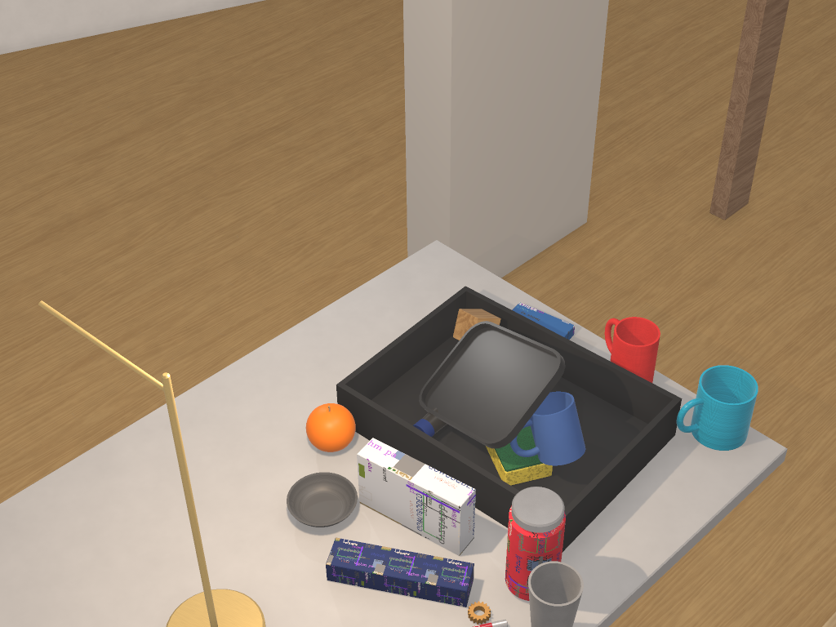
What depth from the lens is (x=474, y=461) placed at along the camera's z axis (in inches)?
69.26

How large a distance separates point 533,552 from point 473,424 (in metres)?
0.257

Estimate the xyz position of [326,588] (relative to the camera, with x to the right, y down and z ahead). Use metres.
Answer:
(-0.120, 0.359, 1.595)

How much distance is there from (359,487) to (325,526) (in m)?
0.074

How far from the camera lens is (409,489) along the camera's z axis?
5.293ft

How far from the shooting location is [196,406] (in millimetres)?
1854

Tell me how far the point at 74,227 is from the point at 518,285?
53.73 inches

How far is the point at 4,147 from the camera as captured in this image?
4059mm

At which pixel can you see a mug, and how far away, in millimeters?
(717, 415), 1736 millimeters

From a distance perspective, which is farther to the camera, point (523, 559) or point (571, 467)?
point (571, 467)

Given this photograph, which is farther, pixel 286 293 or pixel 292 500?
pixel 286 293

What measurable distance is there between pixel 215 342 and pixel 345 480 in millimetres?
1663

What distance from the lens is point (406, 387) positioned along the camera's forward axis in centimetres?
187.9

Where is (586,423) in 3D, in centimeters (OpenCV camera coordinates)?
(25.1, 16.4, 181.6)

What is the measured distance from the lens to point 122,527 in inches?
65.94

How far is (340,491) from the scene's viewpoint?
1.711m

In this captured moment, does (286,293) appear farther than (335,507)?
Yes

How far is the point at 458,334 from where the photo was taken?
1.890 metres
